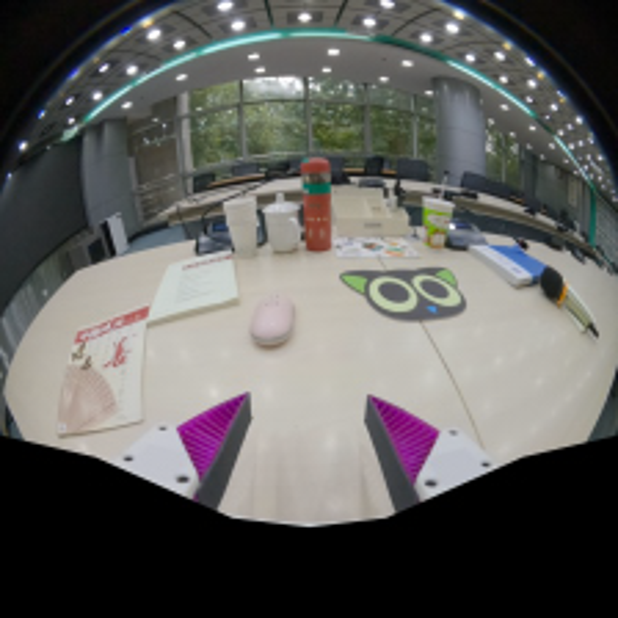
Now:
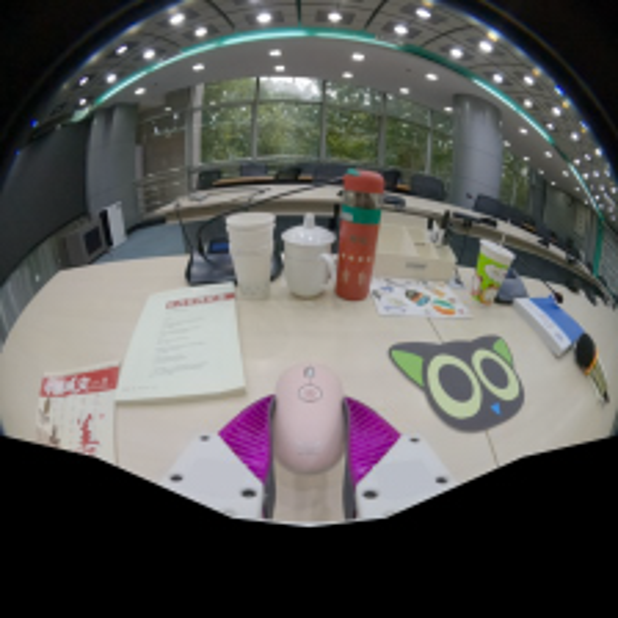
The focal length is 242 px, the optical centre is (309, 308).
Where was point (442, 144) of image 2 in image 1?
[430, 128]
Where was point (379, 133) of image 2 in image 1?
[364, 123]
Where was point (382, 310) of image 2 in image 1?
[340, 254]
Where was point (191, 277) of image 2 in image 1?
[199, 249]
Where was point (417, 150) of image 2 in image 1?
[406, 135]
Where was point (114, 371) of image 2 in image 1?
[145, 309]
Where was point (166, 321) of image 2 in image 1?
[184, 276]
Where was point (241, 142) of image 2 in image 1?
[231, 143]
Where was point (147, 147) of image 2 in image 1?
[139, 158]
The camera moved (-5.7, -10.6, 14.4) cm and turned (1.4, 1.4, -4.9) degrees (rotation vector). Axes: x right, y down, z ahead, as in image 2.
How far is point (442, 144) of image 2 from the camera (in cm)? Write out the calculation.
Match in image 1: (430, 128)
Lens distortion: too large to triangulate
Depth ≈ 405.7 cm
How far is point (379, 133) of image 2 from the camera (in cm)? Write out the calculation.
Match in image 1: (364, 123)
Lens distortion: too large to triangulate
Depth ≈ 401.8 cm
